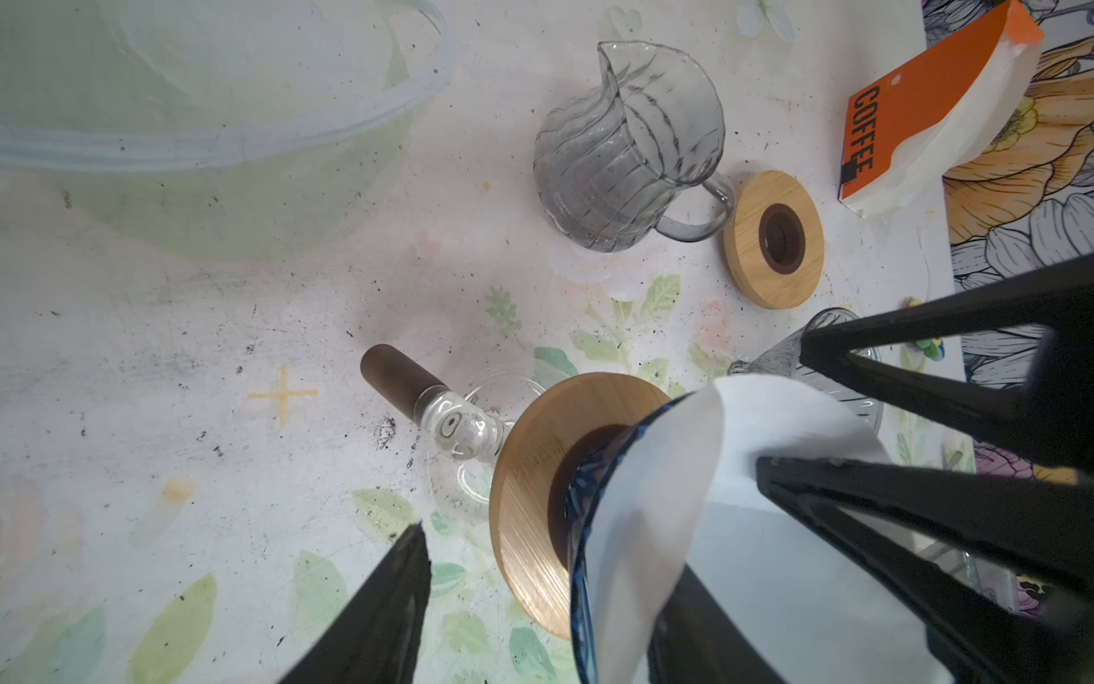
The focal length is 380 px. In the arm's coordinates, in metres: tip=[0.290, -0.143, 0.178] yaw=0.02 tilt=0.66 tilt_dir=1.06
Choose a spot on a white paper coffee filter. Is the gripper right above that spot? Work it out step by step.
White paper coffee filter: at (815, 614)
Where the gripper would land: (433, 438)
Gap right in the image ≈ 0.086 m
Gap up in the image ≈ -0.027 m
Image right, in the arm's axes = (cos(yaw), sin(yaw)) = (cos(0.02), sin(0.02)) = (1.000, 0.020)
Image up, in the arm's axes = (-sin(yaw), cos(yaw)) = (-0.020, 1.000)
Move = gap right × image right + gap up × image up = 0.086 × (1.000, 0.020) + (-0.027) × (-0.020, 1.000) = (0.087, -0.025) m
Target = tip + move = (0.290, -0.143) + (0.087, -0.025) = (0.377, -0.168) m
Length of the move = √(0.087² + (-0.025)²) = 0.091 m
Lined up (within 0.02 m)? 0.091 ≥ 0.02, so no
